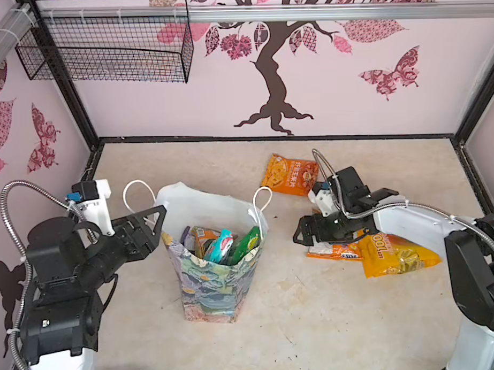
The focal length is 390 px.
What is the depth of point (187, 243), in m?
0.891
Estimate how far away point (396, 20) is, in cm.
100.2
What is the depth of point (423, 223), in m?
0.598
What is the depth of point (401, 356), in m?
0.830
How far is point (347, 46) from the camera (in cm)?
105.3
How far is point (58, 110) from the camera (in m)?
1.084
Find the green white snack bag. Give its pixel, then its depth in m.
(251, 239), 0.773 m
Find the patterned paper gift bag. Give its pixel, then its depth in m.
(214, 247), 0.733 m
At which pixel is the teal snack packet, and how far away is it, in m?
(222, 250), 0.743 m
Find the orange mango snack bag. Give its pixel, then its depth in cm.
(204, 237), 89.9 cm
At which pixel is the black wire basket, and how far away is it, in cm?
(87, 51), 122.6 cm
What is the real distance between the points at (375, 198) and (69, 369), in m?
0.538
